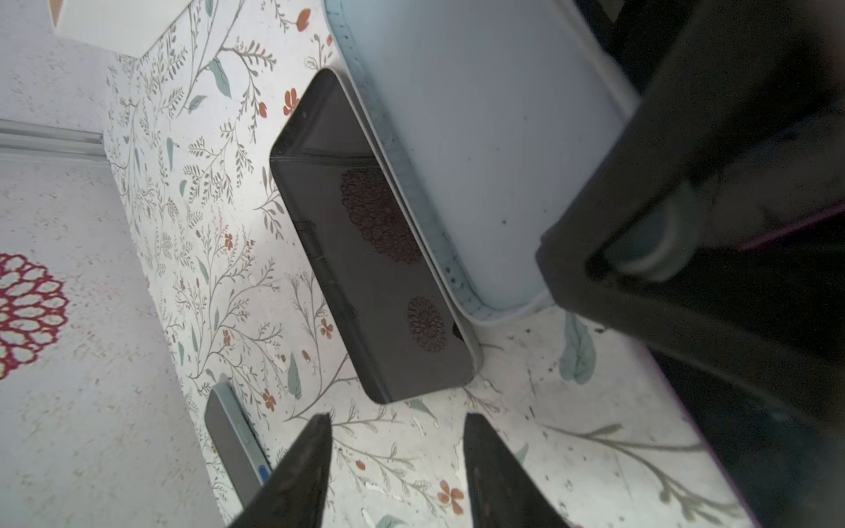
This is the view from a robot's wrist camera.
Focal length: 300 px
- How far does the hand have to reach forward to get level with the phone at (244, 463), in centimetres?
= 10.4
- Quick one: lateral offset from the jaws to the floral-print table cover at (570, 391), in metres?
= right 0.056
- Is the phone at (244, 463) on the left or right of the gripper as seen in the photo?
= left
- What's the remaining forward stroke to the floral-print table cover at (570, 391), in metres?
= 0.007
